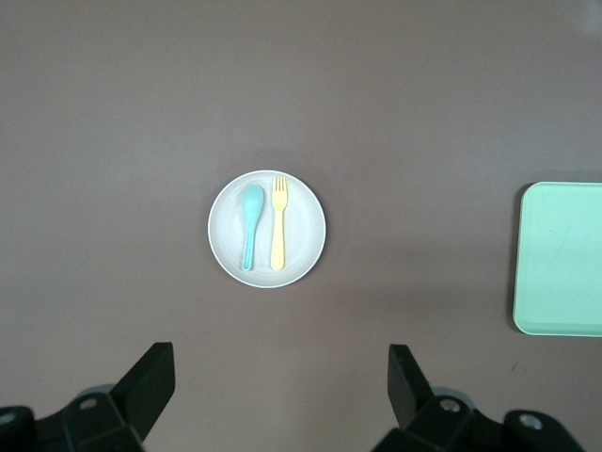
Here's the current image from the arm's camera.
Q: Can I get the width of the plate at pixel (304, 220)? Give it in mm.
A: 200 mm
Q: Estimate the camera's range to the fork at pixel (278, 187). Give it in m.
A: 0.624 m
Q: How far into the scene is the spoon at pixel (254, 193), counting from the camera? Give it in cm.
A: 61.6 cm
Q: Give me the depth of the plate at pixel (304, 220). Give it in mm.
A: 630 mm
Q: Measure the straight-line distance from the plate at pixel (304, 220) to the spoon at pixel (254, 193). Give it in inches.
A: 3.8 in
